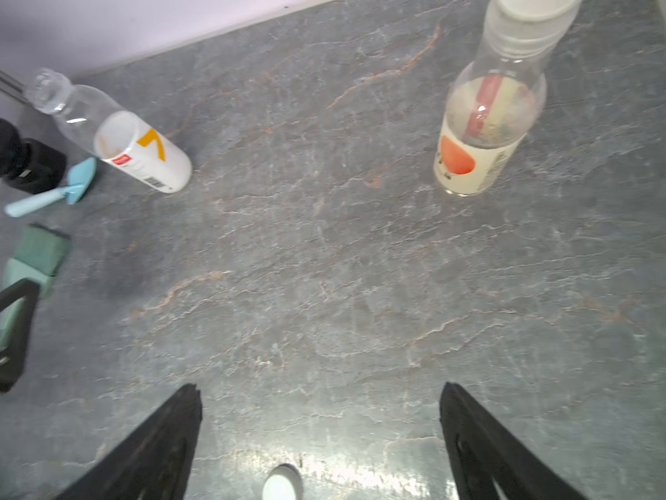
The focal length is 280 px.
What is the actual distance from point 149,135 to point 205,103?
0.477 ft

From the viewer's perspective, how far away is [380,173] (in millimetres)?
352

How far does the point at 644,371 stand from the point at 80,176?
2.574 feet

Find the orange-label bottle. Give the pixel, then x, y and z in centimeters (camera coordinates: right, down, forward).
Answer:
(478, 138), at (10.9, -7.9, 21.6)

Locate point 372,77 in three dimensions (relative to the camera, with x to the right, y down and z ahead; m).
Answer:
(0.054, -0.223, 0.387)

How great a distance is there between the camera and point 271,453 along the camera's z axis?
30.9cm

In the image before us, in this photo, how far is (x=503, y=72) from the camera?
17.6cm

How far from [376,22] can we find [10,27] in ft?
2.220

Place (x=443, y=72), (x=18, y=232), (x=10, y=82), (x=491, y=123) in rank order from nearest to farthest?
(x=491, y=123) → (x=443, y=72) → (x=18, y=232) → (x=10, y=82)

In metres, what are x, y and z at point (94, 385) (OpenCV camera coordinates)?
(-0.339, 0.178, 0.382)

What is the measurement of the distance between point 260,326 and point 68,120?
0.975 ft

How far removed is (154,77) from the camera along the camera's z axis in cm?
50.4

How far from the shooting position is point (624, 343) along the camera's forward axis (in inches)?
10.35

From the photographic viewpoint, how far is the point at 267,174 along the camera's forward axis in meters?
0.392

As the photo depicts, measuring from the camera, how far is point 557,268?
0.287 metres

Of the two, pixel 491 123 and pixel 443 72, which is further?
pixel 443 72

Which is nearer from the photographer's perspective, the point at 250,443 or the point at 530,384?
the point at 530,384

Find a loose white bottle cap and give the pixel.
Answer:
(281, 485)

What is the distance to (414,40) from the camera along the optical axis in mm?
384
